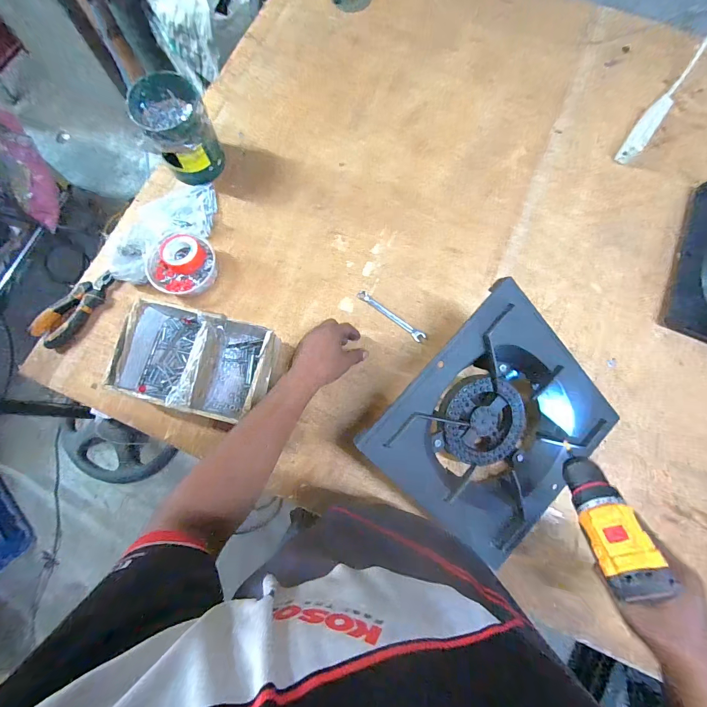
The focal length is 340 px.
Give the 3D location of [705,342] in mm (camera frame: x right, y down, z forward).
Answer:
(609, -19, 583)

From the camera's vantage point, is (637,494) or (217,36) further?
(217,36)

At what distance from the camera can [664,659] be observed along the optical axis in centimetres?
32.8

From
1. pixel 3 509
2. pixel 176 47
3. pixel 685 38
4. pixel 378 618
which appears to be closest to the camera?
pixel 378 618

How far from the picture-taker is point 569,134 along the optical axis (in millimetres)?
666

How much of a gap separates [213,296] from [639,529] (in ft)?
2.166

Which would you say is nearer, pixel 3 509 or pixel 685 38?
pixel 685 38

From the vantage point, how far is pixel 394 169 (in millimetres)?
649

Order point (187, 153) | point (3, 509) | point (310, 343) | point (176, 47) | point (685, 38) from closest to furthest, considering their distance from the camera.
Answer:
point (310, 343) → point (187, 153) → point (685, 38) → point (176, 47) → point (3, 509)

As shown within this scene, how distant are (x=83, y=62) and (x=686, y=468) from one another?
2426 millimetres

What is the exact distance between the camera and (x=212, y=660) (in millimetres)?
163

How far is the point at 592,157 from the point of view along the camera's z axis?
0.658 metres

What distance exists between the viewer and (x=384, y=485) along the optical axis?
52.6cm

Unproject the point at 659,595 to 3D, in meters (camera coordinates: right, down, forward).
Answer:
(0.279, 0.220, 0.308)

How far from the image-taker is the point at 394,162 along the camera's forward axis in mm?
652

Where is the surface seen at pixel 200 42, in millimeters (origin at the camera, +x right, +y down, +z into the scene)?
(-394, -802, 870)

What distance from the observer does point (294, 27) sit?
72.7cm

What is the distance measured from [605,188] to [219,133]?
753 mm

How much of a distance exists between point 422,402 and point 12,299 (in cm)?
174.0

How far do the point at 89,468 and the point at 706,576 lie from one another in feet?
5.738

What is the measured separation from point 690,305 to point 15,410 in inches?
76.51

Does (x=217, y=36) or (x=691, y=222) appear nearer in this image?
(x=691, y=222)

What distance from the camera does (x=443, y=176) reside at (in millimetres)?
640
